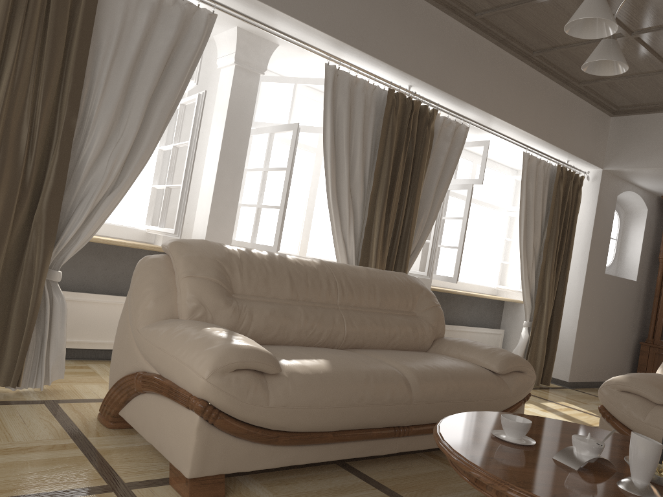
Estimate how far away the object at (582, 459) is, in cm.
185.0
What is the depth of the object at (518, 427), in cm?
201.4
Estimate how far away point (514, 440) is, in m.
2.004
